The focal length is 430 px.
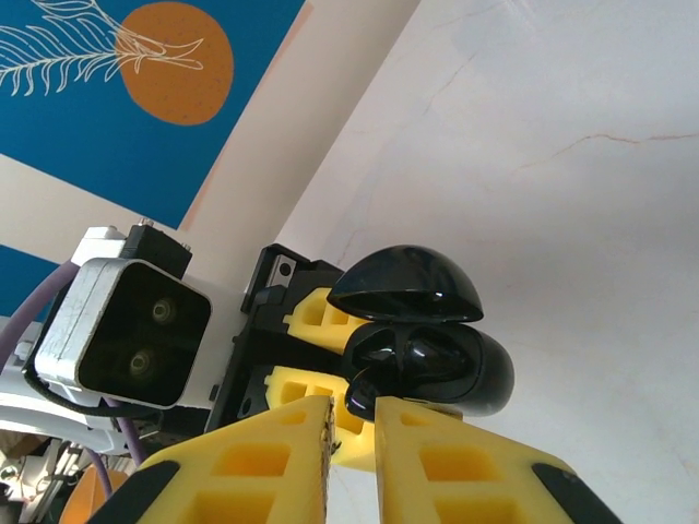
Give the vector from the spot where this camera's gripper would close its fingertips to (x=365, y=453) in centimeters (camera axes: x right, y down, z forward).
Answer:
(0.4, 2.1, 2.8)

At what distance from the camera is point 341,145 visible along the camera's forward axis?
0.65 metres

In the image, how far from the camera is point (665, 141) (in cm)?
27.9

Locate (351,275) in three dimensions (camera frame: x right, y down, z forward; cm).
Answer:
(0.1, 0.4, 11.9)

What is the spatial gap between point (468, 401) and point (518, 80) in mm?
393

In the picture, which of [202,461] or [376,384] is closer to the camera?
[202,461]

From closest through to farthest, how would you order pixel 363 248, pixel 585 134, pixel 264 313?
pixel 264 313 → pixel 585 134 → pixel 363 248

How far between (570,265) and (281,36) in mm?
552

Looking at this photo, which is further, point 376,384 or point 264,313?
point 264,313

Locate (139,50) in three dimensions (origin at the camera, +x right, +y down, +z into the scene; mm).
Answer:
(-283, -287, 580)

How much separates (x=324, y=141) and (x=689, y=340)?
1.997 feet

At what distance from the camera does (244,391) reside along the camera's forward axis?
166mm

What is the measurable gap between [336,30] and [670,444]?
26.52 inches

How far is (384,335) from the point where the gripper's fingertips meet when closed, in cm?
3.2

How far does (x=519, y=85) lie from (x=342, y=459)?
394 mm

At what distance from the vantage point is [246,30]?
623 millimetres

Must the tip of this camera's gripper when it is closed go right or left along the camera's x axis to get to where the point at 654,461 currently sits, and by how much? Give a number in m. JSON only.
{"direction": "right", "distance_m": 0.158}

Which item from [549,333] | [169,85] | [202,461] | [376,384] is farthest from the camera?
[169,85]

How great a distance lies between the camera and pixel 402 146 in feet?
1.70

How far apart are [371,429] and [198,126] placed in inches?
24.64

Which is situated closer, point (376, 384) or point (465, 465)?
point (465, 465)

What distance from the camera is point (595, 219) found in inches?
11.60

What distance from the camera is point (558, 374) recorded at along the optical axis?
0.896 ft

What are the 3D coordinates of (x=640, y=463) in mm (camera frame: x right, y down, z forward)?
(155, 107, 224)

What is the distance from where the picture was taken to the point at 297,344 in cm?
16.9

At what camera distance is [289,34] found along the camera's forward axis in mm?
650

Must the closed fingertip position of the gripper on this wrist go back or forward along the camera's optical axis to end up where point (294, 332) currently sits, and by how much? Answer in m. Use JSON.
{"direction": "forward", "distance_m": 0.064}
